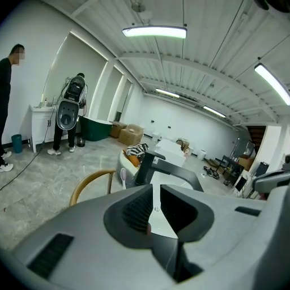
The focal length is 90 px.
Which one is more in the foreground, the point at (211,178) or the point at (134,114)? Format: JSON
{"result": "point at (211,178)"}

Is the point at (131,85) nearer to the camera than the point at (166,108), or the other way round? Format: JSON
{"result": "point at (131,85)"}

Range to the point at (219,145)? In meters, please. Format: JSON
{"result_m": 4.00}

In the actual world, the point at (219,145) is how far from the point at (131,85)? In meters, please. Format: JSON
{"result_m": 5.86}

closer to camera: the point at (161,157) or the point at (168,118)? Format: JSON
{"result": "point at (161,157)"}

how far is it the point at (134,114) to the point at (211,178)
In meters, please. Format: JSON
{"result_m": 4.76}

